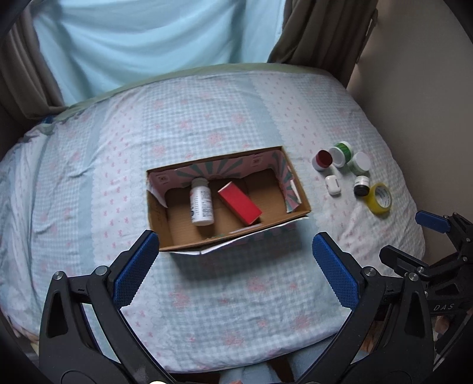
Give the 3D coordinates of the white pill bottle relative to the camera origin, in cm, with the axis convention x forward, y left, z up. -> 38.4, 7.5, -3.3
